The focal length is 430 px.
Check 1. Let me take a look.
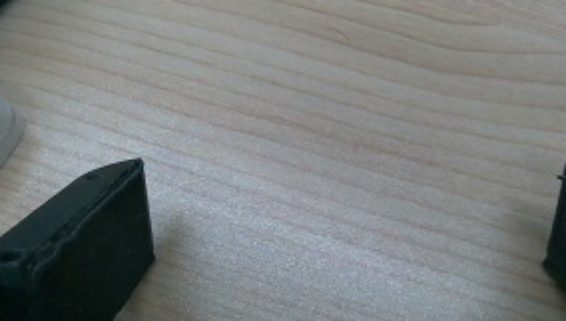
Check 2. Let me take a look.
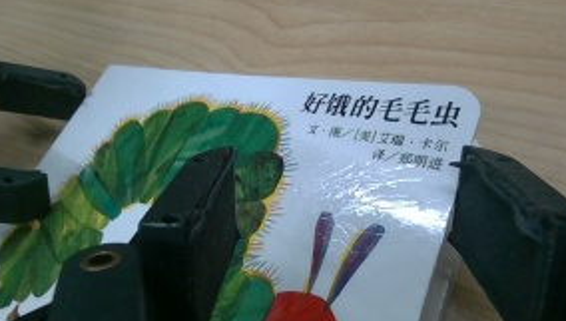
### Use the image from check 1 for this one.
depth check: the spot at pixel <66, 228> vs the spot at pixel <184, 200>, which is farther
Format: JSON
{"answer": "spot at pixel <184, 200>"}

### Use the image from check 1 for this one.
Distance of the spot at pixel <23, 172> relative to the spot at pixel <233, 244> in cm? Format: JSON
{"answer_cm": 5.7}

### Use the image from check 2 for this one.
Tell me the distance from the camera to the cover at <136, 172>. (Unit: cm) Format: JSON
{"answer_cm": 17.6}

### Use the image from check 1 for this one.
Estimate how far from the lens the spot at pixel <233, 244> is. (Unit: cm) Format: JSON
{"answer_cm": 10.0}

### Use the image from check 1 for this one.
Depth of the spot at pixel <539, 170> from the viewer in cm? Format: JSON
{"answer_cm": 10.2}

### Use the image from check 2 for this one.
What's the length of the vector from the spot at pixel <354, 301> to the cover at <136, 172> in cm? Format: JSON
{"answer_cm": 11.4}

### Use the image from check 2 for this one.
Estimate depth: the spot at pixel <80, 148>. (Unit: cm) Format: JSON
{"answer_cm": 20.0}

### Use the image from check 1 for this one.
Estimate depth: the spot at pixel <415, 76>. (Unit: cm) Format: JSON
{"answer_cm": 11.6}

